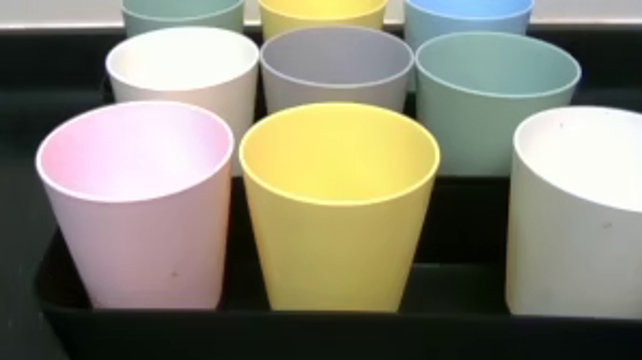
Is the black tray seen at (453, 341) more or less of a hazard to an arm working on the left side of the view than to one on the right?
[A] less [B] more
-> [A]
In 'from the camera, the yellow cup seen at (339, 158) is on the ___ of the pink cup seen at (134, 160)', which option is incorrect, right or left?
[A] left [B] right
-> [A]
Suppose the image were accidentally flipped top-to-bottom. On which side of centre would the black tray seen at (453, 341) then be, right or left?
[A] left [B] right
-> [B]
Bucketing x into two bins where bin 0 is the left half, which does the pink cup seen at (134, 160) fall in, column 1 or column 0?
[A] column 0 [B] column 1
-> [A]
